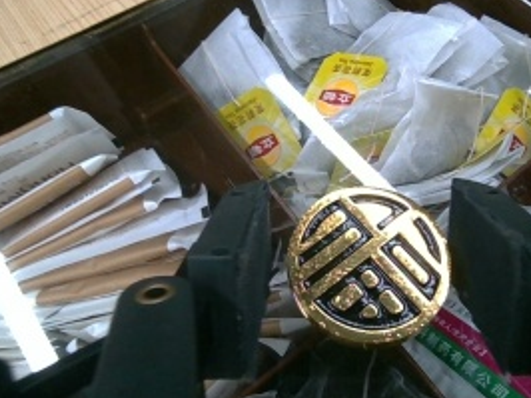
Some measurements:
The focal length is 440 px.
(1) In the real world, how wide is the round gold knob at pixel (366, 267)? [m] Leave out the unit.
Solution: 0.029
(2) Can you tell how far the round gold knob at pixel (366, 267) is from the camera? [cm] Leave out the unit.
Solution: 8.7
